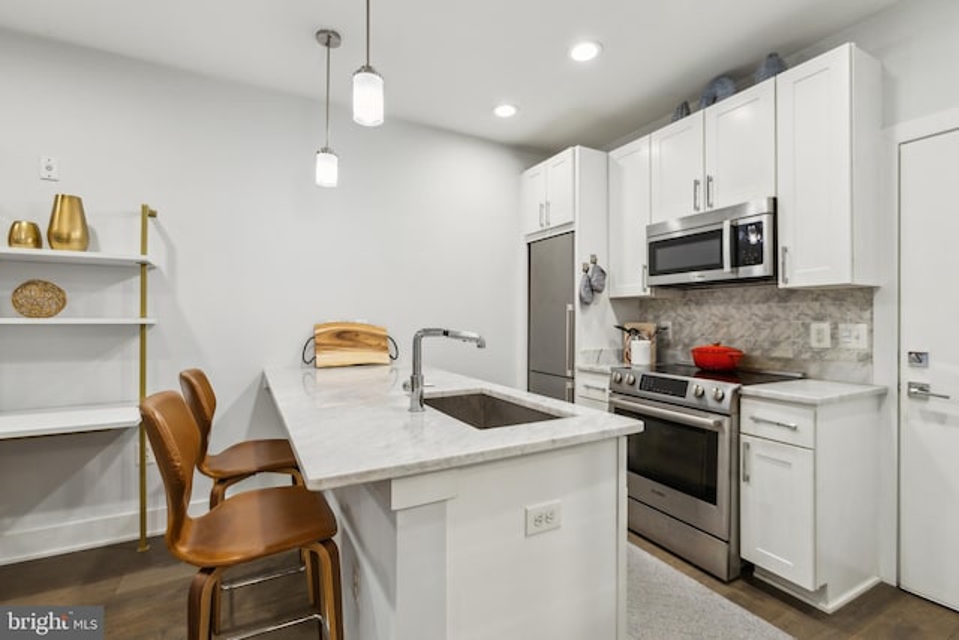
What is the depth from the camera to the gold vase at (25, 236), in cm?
222.3
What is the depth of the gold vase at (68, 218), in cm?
229.5
